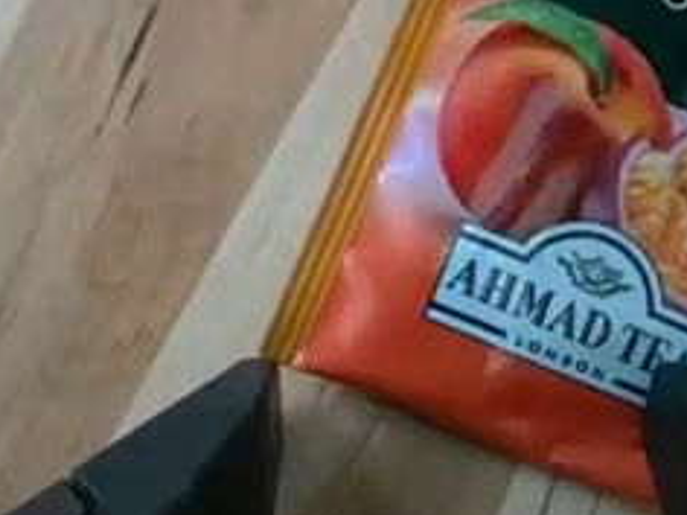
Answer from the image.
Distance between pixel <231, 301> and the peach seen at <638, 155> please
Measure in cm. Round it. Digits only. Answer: 5
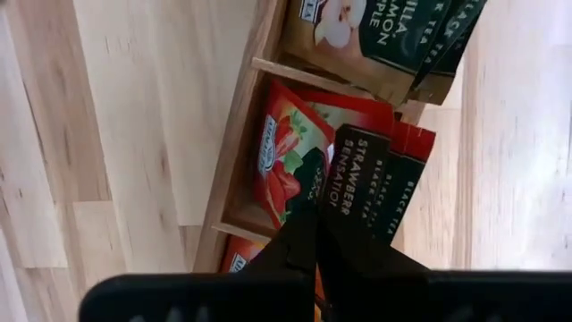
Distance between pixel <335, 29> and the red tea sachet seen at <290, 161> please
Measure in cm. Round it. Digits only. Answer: 6
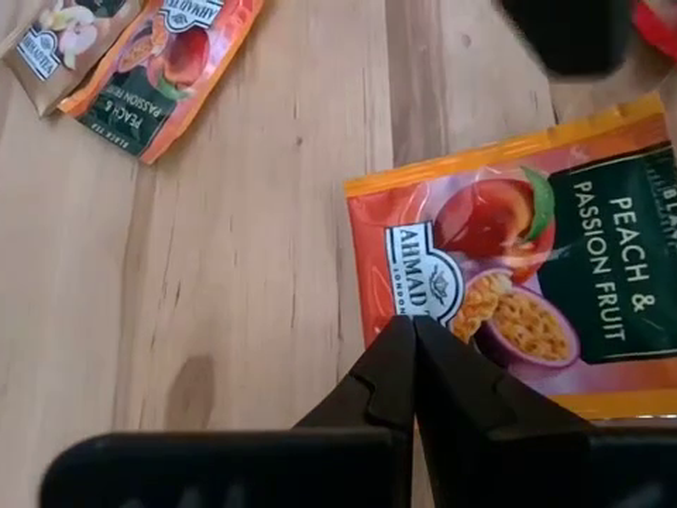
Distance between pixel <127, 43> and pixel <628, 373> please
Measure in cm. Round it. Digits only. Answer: 16
